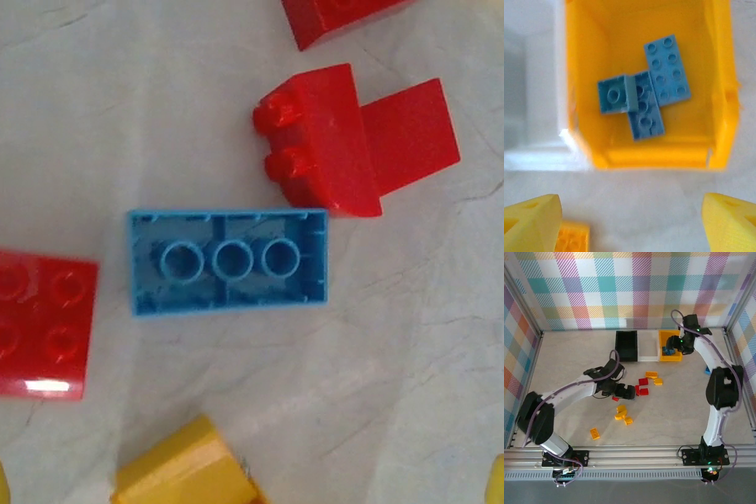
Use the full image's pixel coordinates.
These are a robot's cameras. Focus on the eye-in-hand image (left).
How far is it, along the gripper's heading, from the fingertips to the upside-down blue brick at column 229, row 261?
roughly 0.076 m
